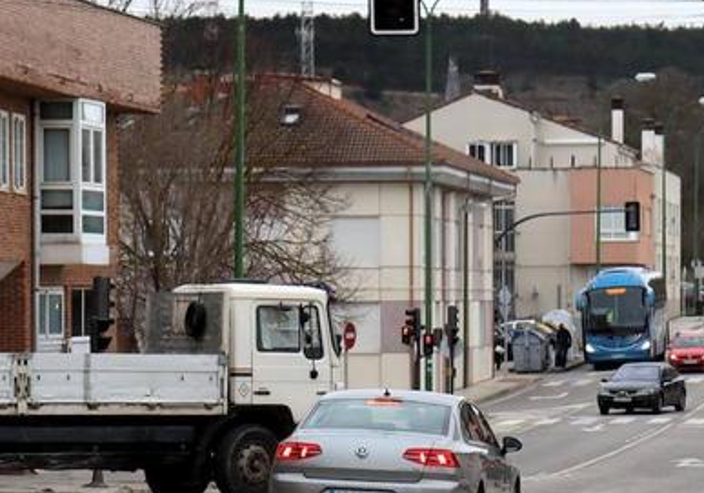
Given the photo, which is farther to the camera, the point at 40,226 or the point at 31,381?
the point at 40,226

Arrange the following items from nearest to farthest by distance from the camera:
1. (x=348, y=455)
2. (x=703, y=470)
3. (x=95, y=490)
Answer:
(x=348, y=455), (x=95, y=490), (x=703, y=470)

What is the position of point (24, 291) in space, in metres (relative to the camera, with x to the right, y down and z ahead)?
(-6.36, 0.88, 48.00)

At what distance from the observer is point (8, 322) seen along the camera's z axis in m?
48.1

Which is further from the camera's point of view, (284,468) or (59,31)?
(59,31)

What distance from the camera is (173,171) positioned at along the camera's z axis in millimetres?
63750

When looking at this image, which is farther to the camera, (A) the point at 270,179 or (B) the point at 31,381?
(A) the point at 270,179

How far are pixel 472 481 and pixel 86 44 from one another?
28.9 meters

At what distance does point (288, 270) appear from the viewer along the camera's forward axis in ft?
218

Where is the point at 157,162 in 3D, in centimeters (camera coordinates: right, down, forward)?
(-500, -215, 6364)

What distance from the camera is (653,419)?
67534mm

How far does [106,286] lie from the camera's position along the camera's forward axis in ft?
121

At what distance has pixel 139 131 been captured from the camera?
64.7 meters

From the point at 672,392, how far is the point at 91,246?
26.8 m

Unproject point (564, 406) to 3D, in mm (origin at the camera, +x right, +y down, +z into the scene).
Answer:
(6382, 4806, 74834)

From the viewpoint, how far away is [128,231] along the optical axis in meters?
65.4

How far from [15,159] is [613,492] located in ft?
49.8

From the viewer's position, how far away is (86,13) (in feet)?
159

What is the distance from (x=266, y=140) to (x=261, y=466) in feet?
125

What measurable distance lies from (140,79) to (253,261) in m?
14.7

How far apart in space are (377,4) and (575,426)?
41.2 m

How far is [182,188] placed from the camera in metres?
63.6

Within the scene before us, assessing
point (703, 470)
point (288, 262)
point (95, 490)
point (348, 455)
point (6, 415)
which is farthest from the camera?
point (288, 262)
